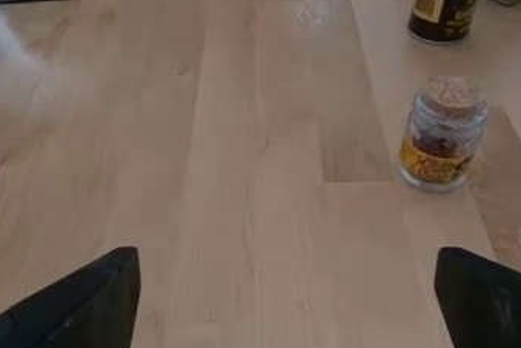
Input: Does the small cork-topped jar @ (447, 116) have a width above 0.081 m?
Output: Nope
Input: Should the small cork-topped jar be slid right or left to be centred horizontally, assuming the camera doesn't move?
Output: Left
